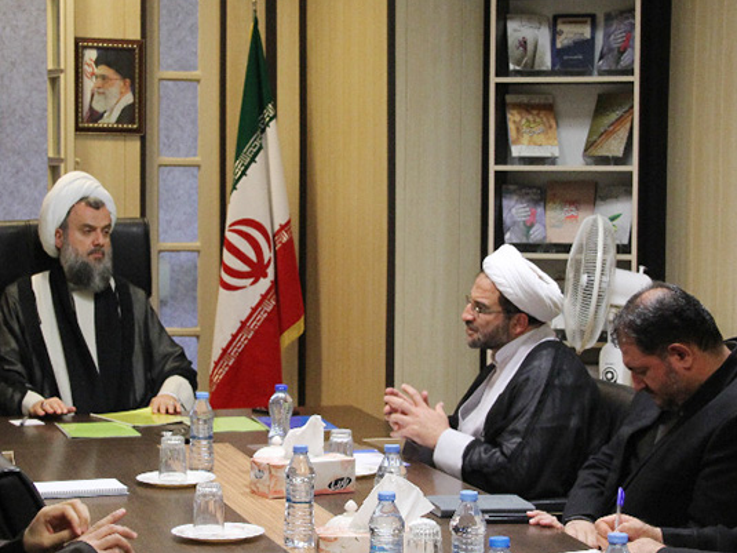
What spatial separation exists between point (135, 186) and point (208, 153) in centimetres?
41

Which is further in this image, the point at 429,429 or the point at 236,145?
the point at 236,145

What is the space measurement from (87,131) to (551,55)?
7.30 feet

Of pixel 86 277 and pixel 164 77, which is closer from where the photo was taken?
pixel 86 277

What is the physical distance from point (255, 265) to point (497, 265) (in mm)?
2250

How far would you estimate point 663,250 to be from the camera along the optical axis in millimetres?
5893

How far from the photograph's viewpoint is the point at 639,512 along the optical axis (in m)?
3.35

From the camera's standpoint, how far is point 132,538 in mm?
2661

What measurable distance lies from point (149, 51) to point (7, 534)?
378 cm

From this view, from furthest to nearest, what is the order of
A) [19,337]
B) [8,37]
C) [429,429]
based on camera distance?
[8,37] > [19,337] > [429,429]

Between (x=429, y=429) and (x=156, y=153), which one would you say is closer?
(x=429, y=429)

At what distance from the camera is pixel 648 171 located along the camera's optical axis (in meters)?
5.91

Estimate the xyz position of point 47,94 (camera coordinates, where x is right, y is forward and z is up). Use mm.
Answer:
(-1678, 6800, 951)

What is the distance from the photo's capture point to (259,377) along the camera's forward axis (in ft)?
20.4

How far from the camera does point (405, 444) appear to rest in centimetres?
407

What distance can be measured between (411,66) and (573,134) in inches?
30.8

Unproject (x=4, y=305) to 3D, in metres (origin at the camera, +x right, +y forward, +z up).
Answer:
(-1.40, 5.01, -0.11)

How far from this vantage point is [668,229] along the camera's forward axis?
19.3ft

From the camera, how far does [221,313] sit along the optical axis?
6.19 metres

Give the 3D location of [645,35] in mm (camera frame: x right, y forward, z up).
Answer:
(1214, 5795, 1058)

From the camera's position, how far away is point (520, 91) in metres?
5.88

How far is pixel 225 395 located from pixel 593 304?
2.30m

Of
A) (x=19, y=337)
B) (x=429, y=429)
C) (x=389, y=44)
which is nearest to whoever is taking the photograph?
(x=429, y=429)
